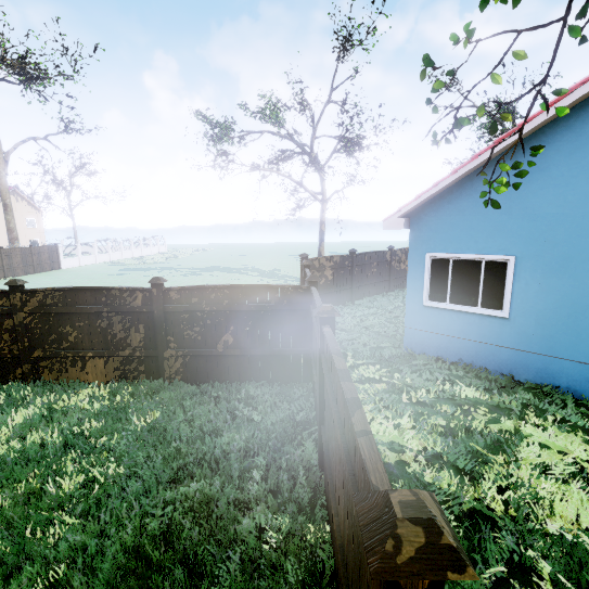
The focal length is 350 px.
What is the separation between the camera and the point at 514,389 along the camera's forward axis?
778 cm

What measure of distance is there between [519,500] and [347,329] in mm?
7782

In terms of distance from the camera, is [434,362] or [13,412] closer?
[13,412]

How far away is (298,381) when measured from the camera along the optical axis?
7.90 meters

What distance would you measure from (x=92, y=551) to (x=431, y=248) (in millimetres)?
8792

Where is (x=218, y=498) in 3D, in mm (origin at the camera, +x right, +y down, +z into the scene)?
(-984, 2638, 4426)

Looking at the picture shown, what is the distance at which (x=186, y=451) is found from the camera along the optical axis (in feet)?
17.8

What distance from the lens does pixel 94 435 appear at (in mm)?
5865

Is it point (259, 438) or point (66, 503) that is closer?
point (66, 503)

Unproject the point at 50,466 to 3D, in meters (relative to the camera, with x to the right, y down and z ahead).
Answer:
(-3.74, 2.64, 5.19)

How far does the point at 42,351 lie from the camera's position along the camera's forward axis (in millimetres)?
7706

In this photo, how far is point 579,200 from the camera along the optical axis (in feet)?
22.7

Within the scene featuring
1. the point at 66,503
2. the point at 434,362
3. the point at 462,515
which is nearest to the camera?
the point at 462,515

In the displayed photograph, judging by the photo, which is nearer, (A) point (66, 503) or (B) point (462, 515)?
(B) point (462, 515)

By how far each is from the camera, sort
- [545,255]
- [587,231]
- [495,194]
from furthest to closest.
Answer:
[495,194], [545,255], [587,231]

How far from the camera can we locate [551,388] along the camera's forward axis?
7622mm

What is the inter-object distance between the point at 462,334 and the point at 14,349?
419 inches

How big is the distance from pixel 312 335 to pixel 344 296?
905 centimetres

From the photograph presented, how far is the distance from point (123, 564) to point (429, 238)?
8743 mm

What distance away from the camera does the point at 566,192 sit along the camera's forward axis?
7.03 meters

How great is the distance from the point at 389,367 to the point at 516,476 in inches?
156

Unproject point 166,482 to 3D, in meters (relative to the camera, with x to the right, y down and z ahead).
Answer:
(-1.79, 2.62, 4.77)

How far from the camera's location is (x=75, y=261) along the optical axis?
36.1 m
